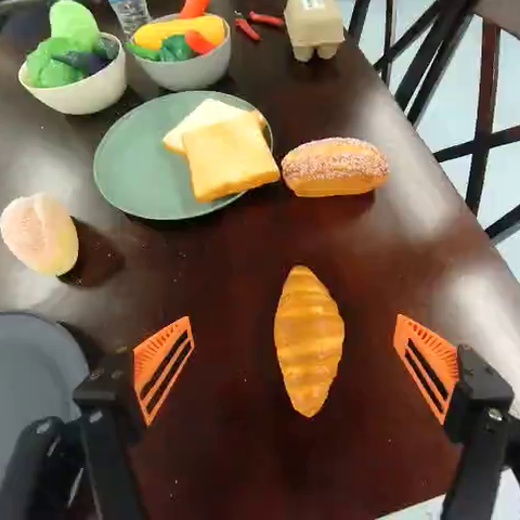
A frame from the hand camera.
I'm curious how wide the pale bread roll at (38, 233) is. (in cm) 9.6
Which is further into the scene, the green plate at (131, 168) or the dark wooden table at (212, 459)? green plate
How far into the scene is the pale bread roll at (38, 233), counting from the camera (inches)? 10.8
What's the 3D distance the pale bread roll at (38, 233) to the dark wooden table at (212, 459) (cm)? 29.5
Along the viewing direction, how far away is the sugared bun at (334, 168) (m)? 0.305
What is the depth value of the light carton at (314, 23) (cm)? 44.2
